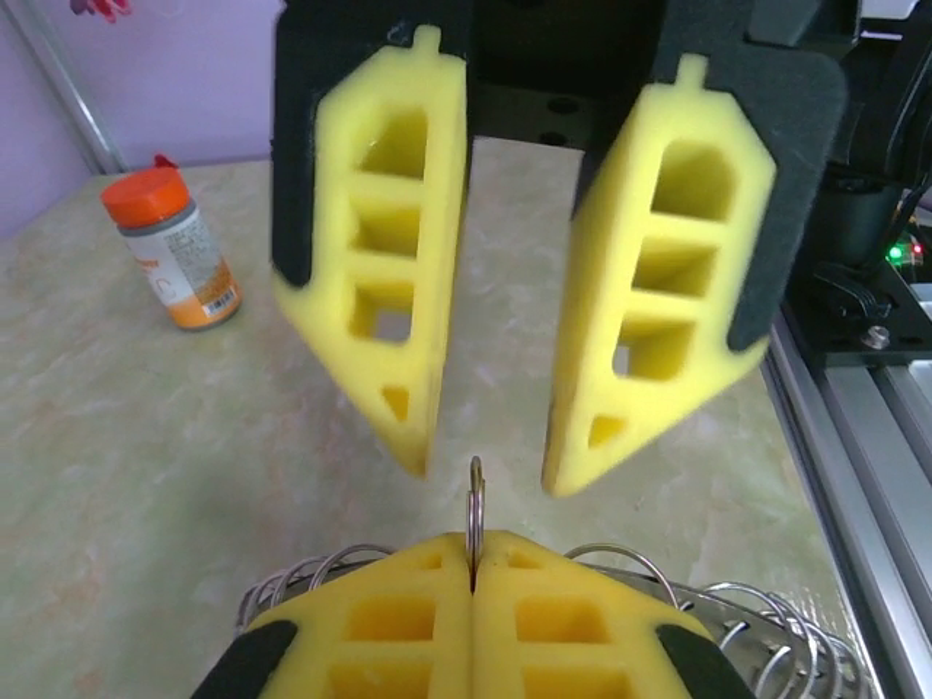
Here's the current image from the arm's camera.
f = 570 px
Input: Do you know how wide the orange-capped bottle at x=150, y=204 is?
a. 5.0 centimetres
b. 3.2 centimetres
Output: a
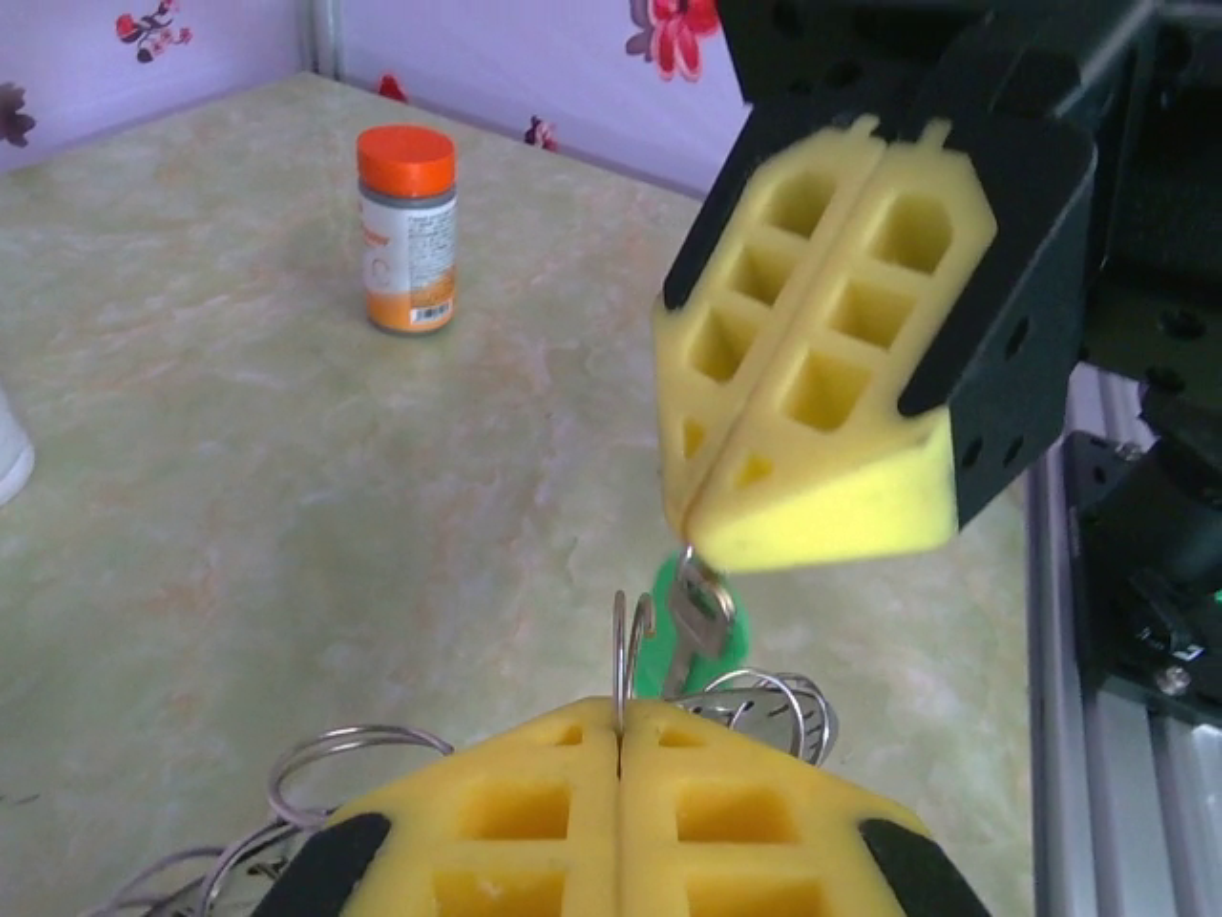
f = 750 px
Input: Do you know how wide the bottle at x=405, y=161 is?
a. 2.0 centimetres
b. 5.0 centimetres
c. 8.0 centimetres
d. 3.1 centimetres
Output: b
